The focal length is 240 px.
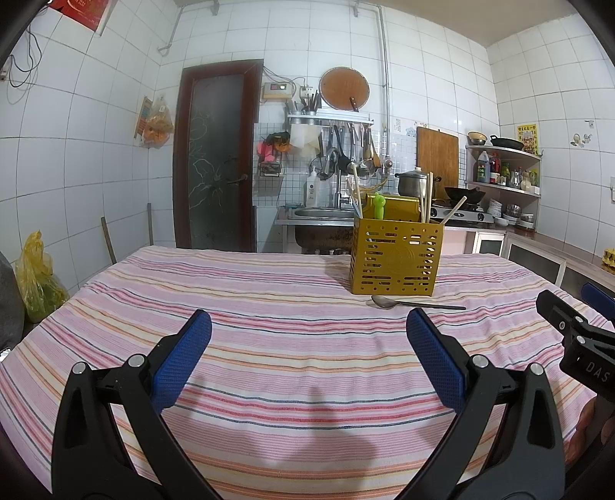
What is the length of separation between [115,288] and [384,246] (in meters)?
0.471

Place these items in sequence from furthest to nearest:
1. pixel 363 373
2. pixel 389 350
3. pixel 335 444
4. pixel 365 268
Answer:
pixel 365 268 > pixel 389 350 > pixel 363 373 > pixel 335 444

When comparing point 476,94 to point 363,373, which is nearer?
point 363,373

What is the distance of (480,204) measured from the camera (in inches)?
67.83

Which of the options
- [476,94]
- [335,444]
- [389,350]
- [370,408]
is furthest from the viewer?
[476,94]

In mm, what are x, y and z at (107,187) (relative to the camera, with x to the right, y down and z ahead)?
(-1232, -352, 1038)

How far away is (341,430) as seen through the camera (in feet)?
0.478

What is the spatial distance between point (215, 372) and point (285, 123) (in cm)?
162.4

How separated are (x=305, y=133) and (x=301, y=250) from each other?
74.7cm

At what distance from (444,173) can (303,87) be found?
128.4 centimetres

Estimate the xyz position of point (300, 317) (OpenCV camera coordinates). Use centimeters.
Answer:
(-0.9, 9.8, 31.5)

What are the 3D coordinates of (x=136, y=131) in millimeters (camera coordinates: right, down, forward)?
(-1230, -819, 1233)

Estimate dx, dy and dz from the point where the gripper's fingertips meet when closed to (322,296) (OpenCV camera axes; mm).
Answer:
(24, 47, 243)

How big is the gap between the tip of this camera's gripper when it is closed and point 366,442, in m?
0.126

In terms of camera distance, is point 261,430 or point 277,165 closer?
point 261,430

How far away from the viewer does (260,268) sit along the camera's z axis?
47.4 cm

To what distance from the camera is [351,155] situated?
1521 millimetres

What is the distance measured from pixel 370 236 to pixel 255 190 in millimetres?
1387

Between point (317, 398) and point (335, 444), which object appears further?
point (317, 398)

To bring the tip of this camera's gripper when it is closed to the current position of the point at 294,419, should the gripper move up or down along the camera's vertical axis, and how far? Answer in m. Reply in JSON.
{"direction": "down", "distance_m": 0.108}

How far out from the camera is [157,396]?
0.169ft

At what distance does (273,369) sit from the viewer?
0.711ft

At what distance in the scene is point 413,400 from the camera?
17.0 cm

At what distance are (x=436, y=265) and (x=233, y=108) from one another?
1681mm

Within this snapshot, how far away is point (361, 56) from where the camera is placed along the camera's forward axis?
1.390 meters

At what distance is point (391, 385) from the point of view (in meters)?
0.193

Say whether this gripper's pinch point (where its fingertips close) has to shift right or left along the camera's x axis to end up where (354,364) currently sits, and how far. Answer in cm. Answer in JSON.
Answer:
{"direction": "right", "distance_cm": 5.0}
